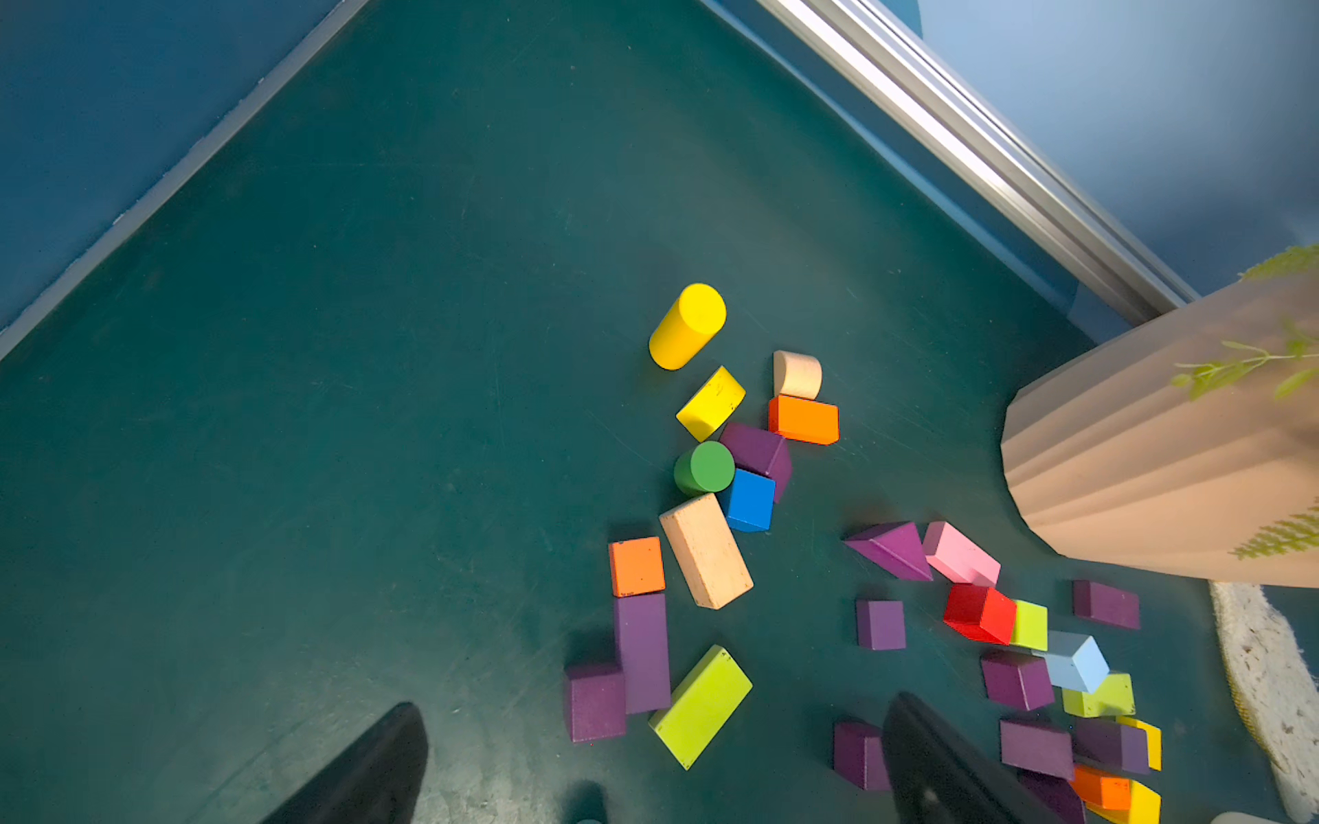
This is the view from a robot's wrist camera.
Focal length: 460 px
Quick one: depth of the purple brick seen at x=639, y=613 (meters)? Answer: 0.27 m.
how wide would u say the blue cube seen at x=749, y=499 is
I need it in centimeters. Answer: 3 cm.
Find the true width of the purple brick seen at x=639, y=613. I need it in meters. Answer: 0.03 m.
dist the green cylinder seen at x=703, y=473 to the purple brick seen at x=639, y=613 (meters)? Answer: 0.09 m.
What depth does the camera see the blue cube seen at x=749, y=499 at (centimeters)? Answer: 29 cm.
